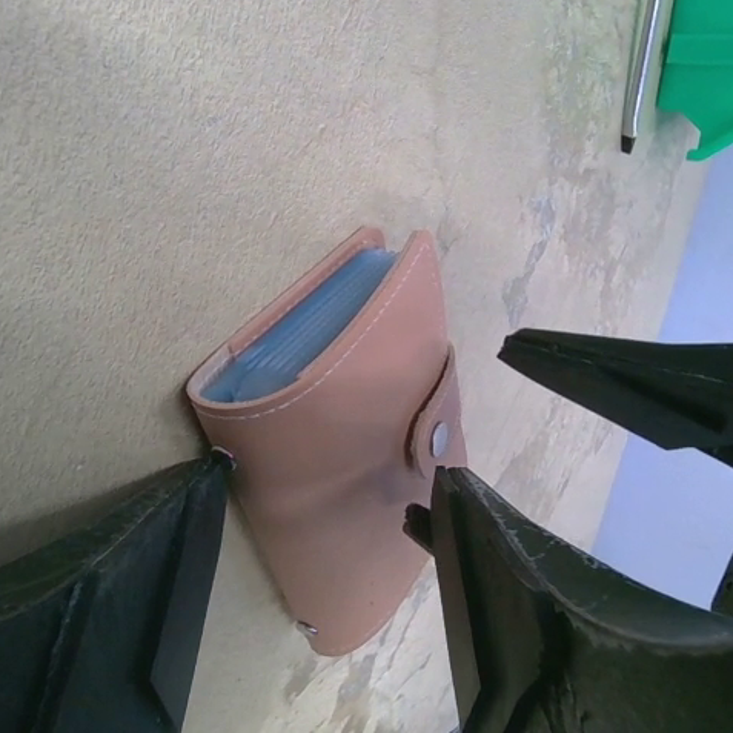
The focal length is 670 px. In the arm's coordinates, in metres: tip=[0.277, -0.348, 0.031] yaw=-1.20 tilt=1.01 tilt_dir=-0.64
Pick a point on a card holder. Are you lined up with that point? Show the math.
Card holder: at (323, 394)
Where the gripper would land if lowered vertically: (319, 474)
Error right in the picture: about -0.002 m
Error up in the picture: about 0.021 m
Picture right, in the arm's axes = (cos(yaw), sin(yaw)) = (cos(-1.20), sin(-1.20)) = (0.362, -0.932)
Picture up, in the arm's axes = (-sin(yaw), cos(yaw)) = (0.932, 0.362)
Move = error right * picture right + error up * picture up = -0.002 * (0.362, -0.932) + 0.021 * (0.932, 0.362) = (0.019, 0.009) m
Target = tip + move = (0.277, -0.348) + (0.019, 0.009) = (0.296, -0.339) m
Distance to move = sqrt(0.019^2 + 0.009^2) = 0.021 m
Lined up (within 0.02 m)? 0.021 >= 0.02, so no
